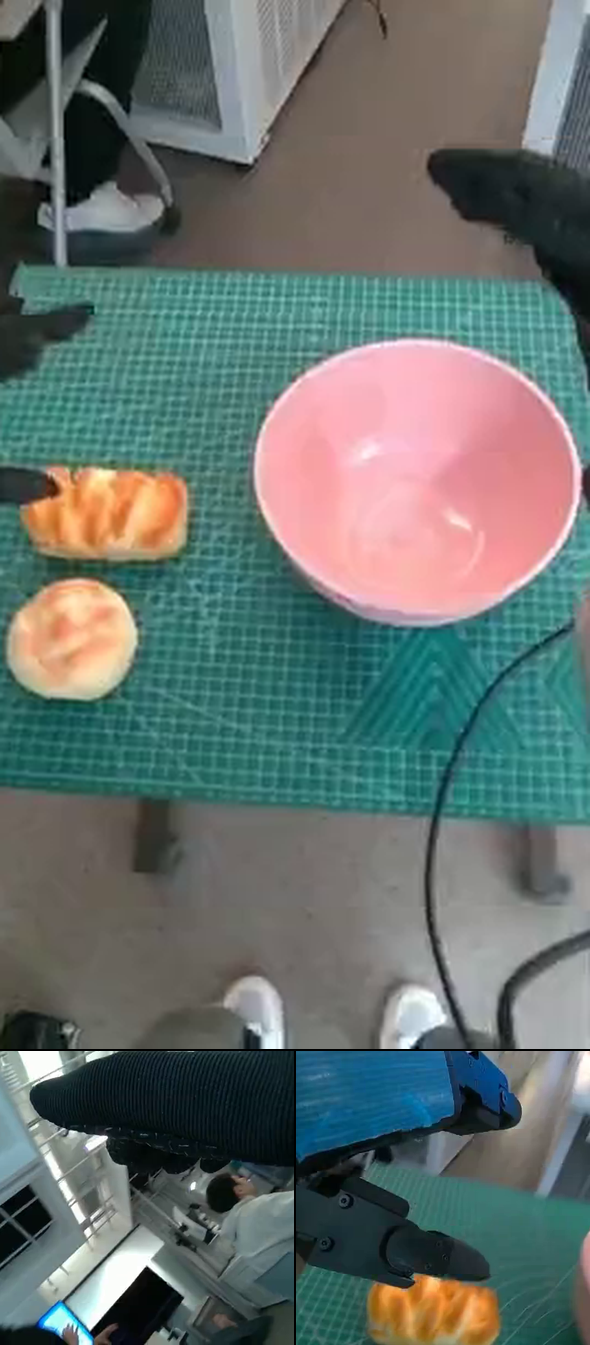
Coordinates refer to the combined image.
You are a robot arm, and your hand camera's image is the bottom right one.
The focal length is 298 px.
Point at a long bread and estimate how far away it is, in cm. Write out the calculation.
Position in the image: (433, 1315)
Endpoints: (366, 1305), (499, 1327)
Apparent size = √((499 − 366)² + (1327 − 1305)²) = 135 px
Physical size ≈ 10.6 cm
Depth = focal length × physical size / apparent size = 298 × 10.6 / 135 = 23.4 cm
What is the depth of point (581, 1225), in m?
0.43
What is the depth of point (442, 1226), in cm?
37.6
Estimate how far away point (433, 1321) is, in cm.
22.5
